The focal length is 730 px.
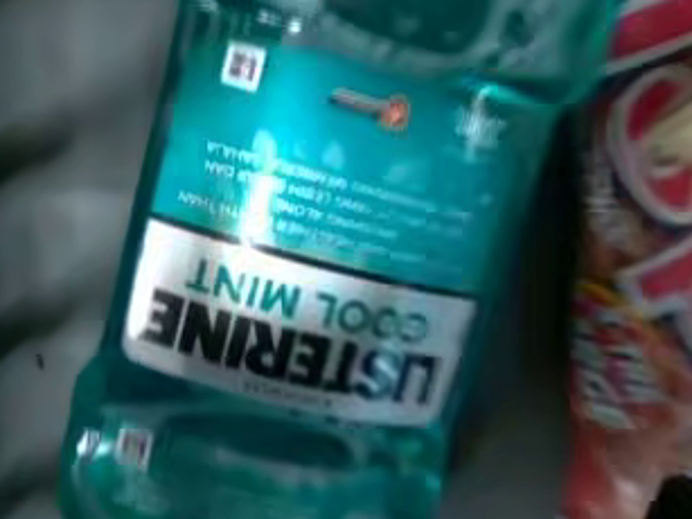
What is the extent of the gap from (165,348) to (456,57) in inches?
2.14

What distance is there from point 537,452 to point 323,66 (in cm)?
10.5

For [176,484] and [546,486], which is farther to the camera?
[546,486]

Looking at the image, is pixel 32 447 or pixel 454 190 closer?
pixel 454 190

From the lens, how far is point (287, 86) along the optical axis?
9.2 cm

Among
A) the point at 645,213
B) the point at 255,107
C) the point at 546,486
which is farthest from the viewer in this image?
the point at 546,486

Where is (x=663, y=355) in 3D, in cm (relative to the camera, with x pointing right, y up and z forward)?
(5.9, -1.8, 14.1)

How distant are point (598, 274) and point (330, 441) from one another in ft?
0.22

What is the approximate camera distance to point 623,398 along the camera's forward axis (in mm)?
143

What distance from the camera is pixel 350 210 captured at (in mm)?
96

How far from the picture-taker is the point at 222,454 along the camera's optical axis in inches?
3.88

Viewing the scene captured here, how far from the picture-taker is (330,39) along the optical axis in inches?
3.59

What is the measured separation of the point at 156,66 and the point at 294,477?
86 millimetres

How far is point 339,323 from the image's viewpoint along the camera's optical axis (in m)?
0.10

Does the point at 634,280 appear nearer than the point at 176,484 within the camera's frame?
No

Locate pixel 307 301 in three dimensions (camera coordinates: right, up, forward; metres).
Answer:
(-0.005, -0.006, 0.097)

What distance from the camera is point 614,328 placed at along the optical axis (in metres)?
0.14

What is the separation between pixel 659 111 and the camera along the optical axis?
134mm

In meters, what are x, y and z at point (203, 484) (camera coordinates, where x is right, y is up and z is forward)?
(-0.019, -0.030, 0.098)

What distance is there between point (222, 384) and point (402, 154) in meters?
0.04

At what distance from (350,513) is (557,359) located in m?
0.07

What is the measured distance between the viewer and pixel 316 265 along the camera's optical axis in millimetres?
96

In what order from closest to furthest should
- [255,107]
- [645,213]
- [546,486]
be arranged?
[255,107]
[645,213]
[546,486]
